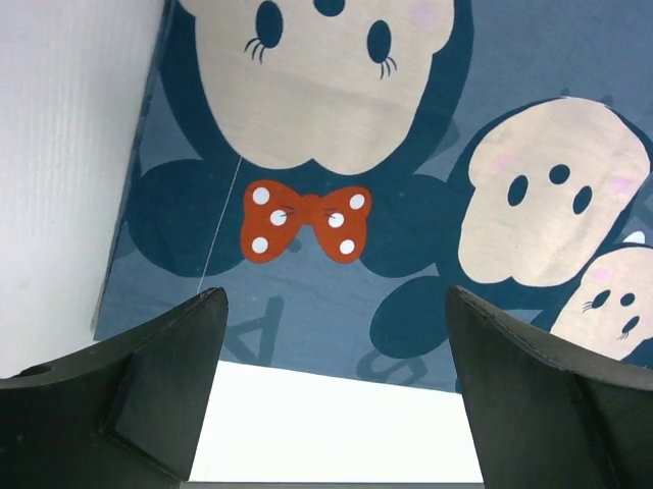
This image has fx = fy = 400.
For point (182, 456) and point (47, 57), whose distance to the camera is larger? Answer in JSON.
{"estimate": "point (47, 57)"}
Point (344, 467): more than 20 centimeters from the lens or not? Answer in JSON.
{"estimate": true}
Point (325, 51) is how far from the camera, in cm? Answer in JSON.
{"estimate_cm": 19.6}
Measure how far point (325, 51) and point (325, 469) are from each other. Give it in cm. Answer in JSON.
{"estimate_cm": 32.5}
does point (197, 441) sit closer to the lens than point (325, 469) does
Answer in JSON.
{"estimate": true}
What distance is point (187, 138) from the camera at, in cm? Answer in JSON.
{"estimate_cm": 19.9}
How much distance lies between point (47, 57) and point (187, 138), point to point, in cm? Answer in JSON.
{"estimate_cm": 6.5}
